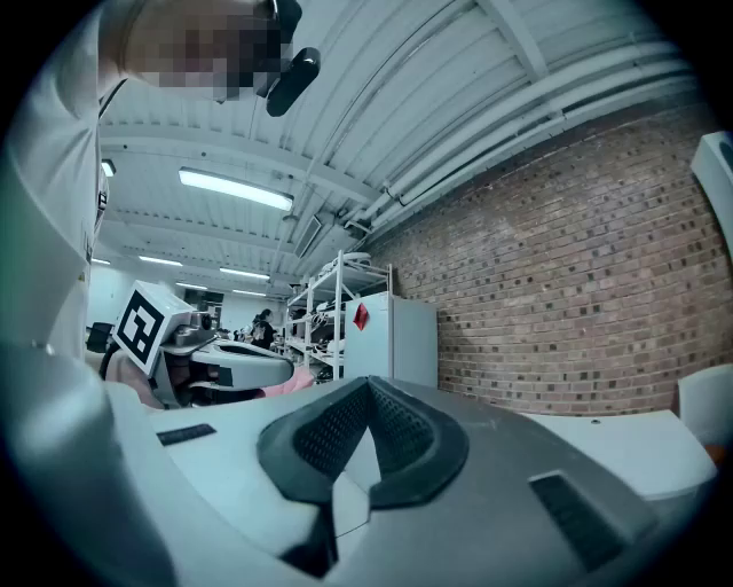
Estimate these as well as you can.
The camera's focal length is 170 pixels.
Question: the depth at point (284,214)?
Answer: Point (284,214) sits about 234.9 centimeters away.

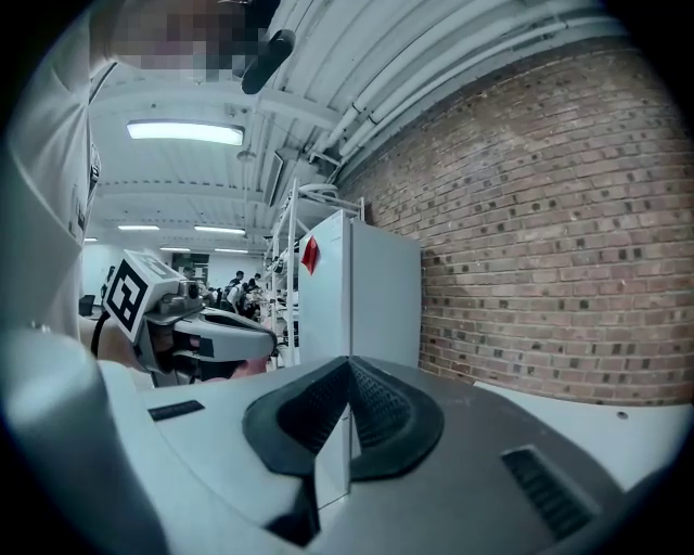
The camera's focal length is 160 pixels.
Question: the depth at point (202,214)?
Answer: Point (202,214) sits about 301.5 centimeters away.

